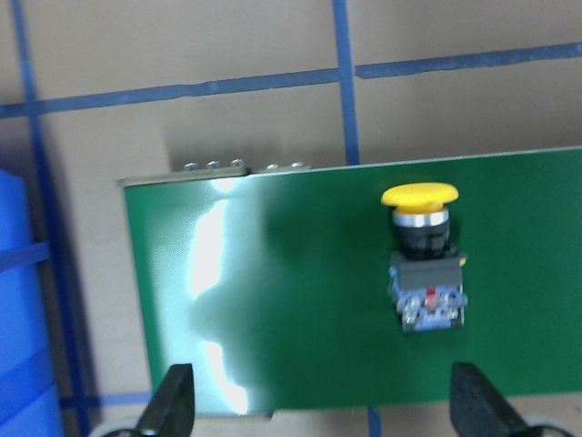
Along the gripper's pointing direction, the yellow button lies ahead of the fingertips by 9 cm.
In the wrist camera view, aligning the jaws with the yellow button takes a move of 6 cm to the right and 6 cm up.
